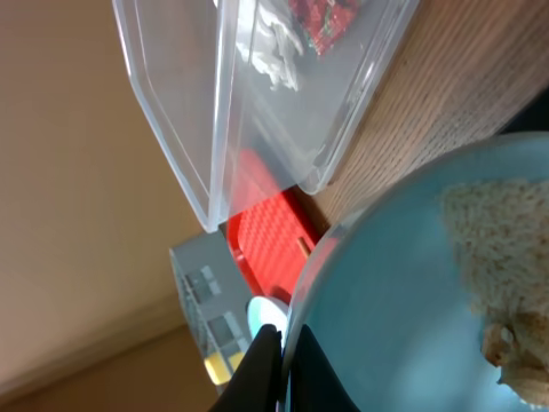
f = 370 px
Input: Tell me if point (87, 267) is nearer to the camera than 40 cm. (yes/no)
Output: No
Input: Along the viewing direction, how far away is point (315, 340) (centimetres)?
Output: Around 8.1 cm
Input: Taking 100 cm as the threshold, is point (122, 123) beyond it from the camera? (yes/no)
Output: No
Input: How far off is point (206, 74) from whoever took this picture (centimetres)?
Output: Around 37.4 cm
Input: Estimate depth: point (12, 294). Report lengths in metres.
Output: Around 0.774 m
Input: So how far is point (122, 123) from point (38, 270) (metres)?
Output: Around 0.398 m
